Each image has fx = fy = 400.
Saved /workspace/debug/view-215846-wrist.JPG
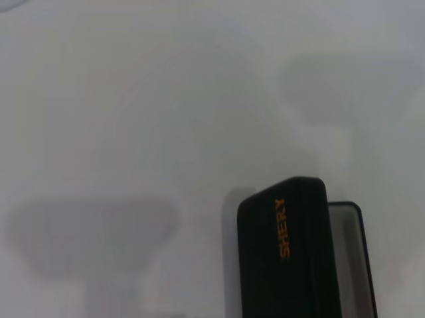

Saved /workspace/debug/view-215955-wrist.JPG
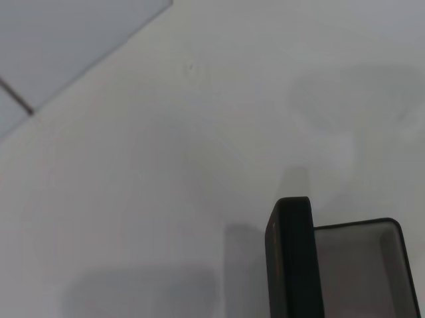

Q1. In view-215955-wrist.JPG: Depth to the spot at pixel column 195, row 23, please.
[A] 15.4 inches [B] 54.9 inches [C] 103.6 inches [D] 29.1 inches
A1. A

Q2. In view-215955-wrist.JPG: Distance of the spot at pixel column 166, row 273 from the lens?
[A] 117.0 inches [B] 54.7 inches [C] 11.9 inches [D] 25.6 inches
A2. C

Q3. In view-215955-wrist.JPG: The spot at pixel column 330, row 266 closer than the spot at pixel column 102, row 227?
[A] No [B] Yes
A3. B

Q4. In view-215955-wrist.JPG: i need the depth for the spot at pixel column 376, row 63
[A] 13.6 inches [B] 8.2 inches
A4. A

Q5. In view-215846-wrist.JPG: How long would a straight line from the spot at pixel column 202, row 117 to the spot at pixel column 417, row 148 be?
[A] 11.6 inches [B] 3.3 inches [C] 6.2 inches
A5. C

